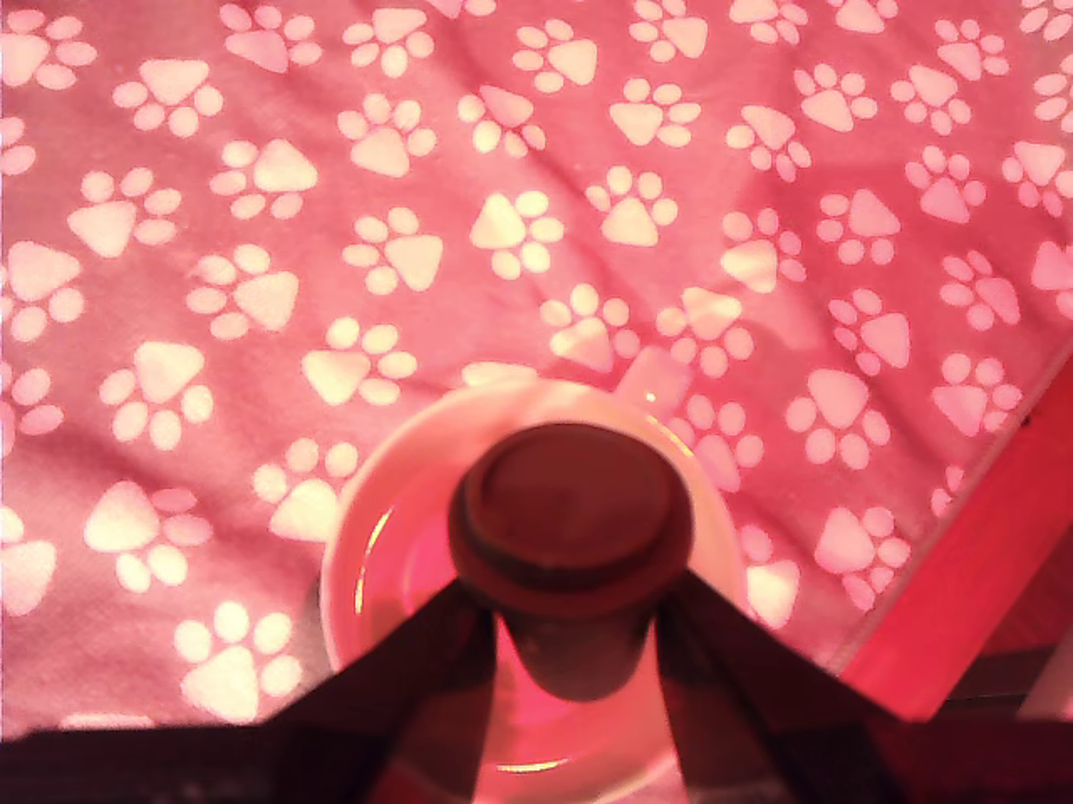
Question: Give the position of the small dark tapered coffee capsule in the camera frame (x forward, y left, z up), in centimeters.
Answer: [10.2, -0.4, -1.5]

